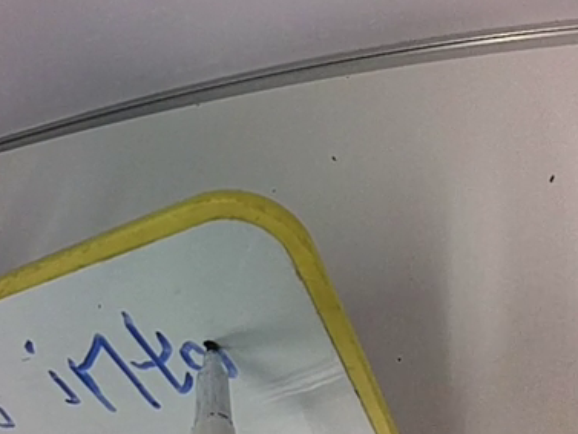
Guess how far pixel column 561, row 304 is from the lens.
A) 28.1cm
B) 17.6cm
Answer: A)
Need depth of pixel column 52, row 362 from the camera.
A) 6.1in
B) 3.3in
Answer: A)
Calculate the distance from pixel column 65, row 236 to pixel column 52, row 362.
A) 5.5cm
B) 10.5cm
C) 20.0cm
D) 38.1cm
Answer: D)
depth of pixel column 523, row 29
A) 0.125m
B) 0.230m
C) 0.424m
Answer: C)
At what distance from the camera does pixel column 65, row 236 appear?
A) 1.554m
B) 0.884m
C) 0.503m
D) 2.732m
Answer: C)
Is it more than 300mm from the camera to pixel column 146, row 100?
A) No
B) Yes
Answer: B)
